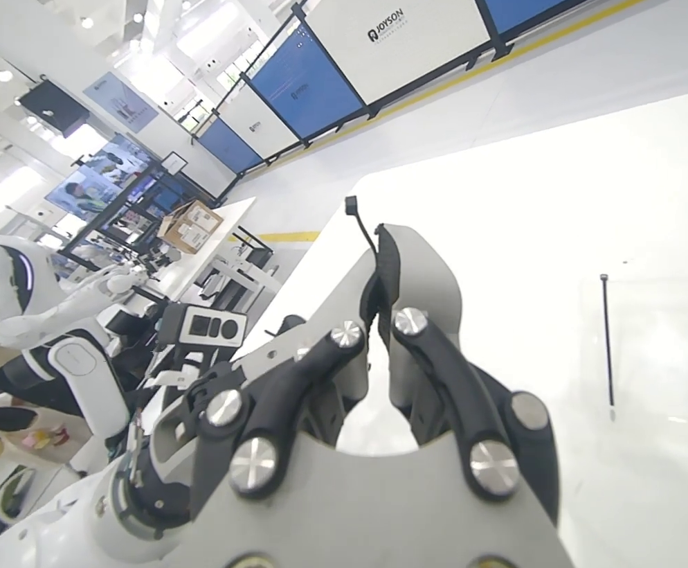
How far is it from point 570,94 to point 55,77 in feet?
14.74

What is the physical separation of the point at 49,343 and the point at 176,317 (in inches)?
52.97

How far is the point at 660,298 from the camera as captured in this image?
20.3 cm

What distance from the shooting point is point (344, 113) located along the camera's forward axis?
2779 mm

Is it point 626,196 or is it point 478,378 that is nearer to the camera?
point 478,378

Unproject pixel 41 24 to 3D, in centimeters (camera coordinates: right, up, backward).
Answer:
(-277.4, 244.9, -312.4)

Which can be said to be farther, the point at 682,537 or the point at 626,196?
the point at 626,196

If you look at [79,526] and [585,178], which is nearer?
[79,526]

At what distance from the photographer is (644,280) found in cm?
21.6

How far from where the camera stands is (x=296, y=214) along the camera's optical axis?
8.718 feet

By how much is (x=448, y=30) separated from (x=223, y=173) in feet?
11.13

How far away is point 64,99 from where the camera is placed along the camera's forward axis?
3.42 m

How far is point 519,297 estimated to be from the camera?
0.29m

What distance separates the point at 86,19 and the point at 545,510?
19.190ft

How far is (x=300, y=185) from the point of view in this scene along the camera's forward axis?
9.763ft

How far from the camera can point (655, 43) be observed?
99.4 centimetres

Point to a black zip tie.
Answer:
[362, 223]

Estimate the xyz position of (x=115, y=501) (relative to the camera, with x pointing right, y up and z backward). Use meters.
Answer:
(-0.138, -0.134, -0.242)
